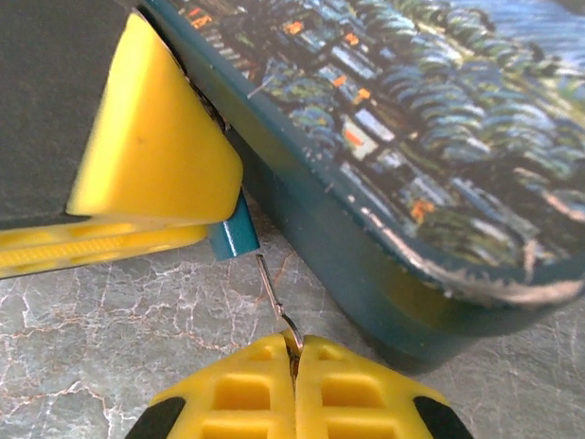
Identify whichever of the point at column 515, row 385 and the point at column 122, row 301 lies farther from the camera. -> point at column 122, row 301
Identify whichever of the point at column 338, row 303 and the point at column 394, row 147 lies farther from the camera. -> point at column 338, row 303
is the point at column 106, row 264 further away than 300 millimeters from cam
Reply YES or NO. -> NO
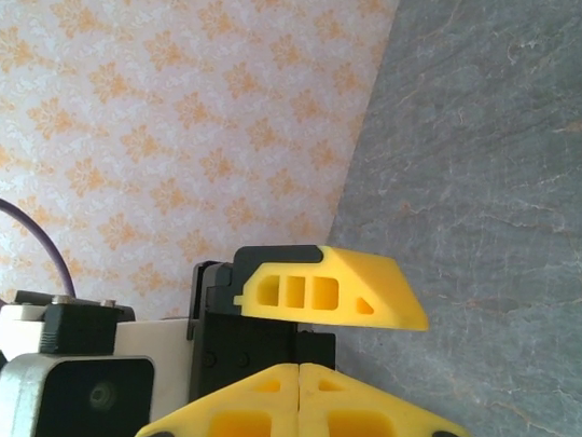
Identify whichever of the point at column 483, row 392 and the point at column 359, row 59 lies farther from the camera. -> point at column 359, row 59
Identify whichever of the point at column 552, row 433 and the point at column 269, row 94 lies farther from the camera. -> point at column 269, row 94
is the point at column 499, row 165 further away than 350 millimeters from cam
Reply YES or NO. -> YES
